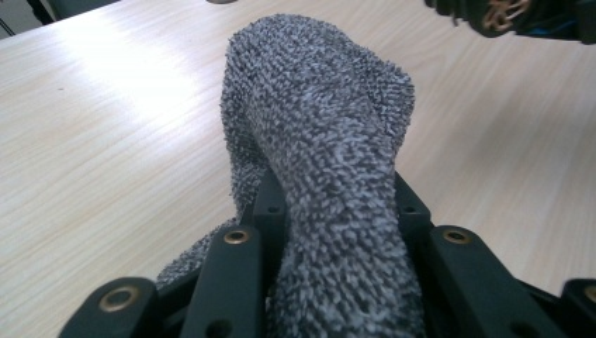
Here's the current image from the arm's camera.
Work out how far the spot at (142,40) is from the camera's viewpoint.
approximately 12.6 inches
Which sits further from the lens, the spot at (378,20) or the spot at (540,124)?
the spot at (378,20)
Distance between the spot at (540,124) and the spot at (378,20) please
approximately 7.9 inches
